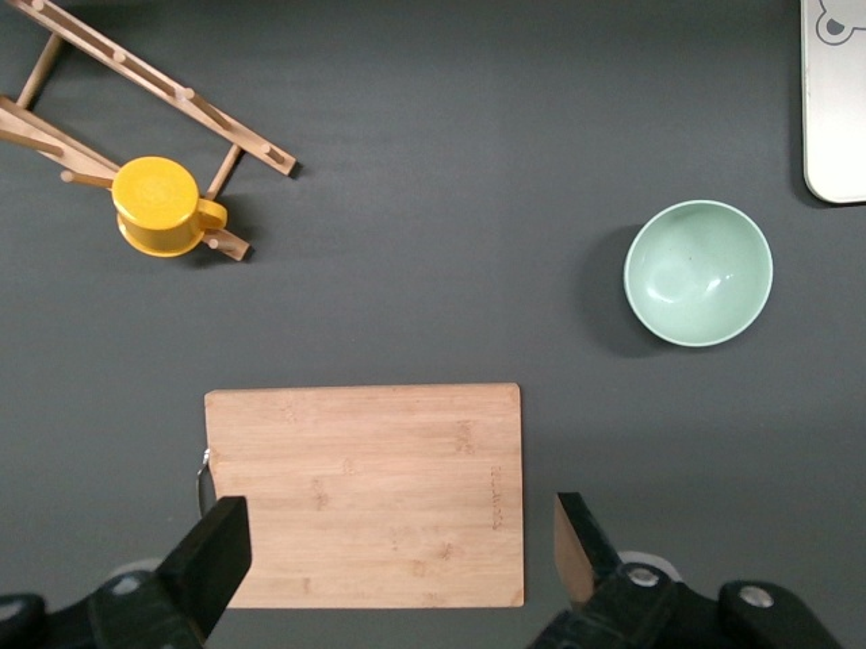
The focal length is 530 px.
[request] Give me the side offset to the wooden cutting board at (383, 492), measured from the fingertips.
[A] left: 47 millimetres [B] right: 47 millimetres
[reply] A
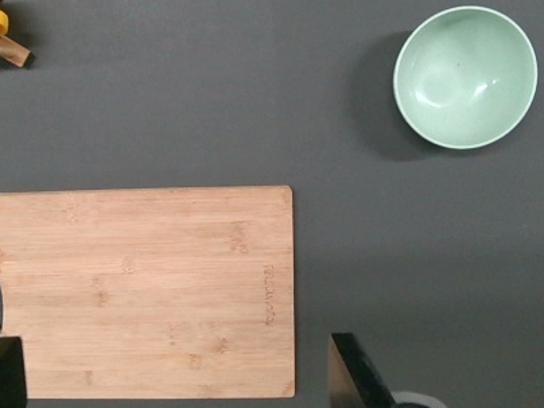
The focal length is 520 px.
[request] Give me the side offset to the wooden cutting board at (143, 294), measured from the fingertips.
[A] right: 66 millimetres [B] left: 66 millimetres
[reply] B
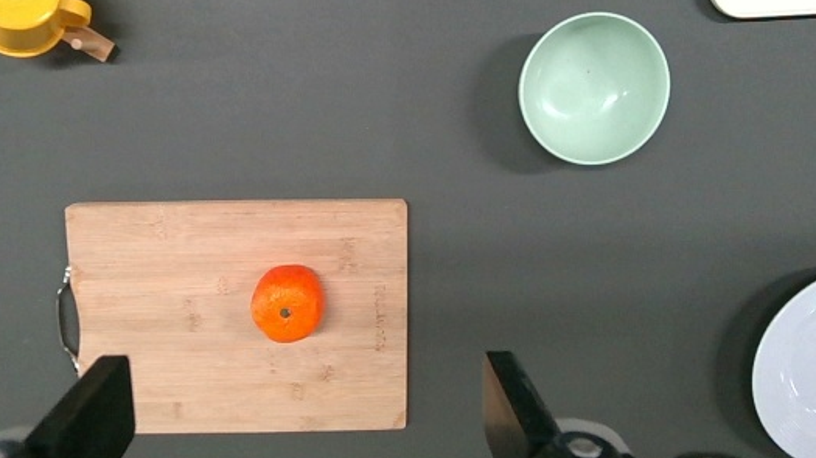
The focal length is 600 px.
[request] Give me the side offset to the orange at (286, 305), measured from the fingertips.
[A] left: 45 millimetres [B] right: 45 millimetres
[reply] A
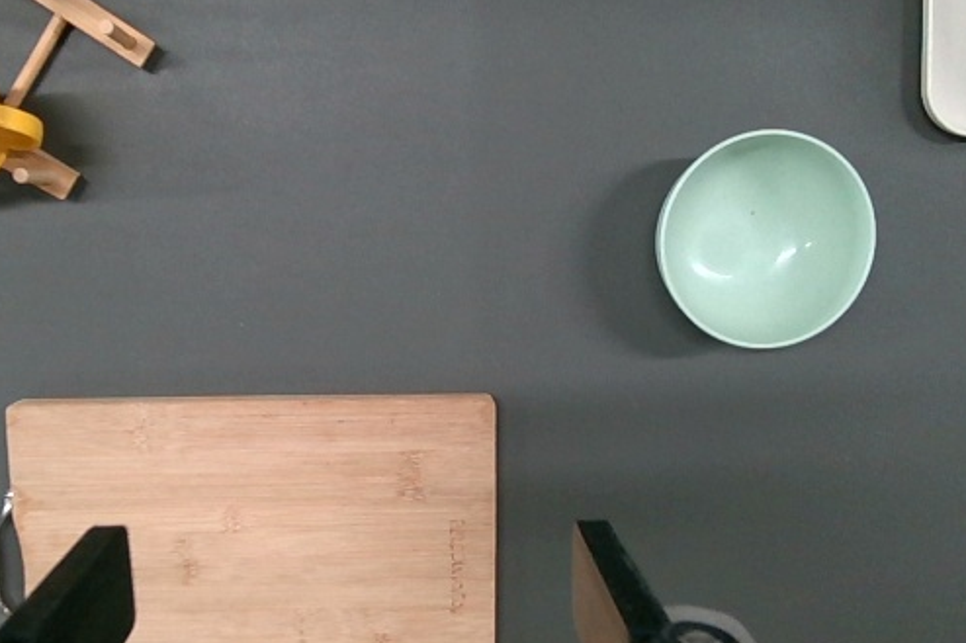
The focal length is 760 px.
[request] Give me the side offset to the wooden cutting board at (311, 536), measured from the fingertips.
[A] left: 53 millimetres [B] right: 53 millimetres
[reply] A
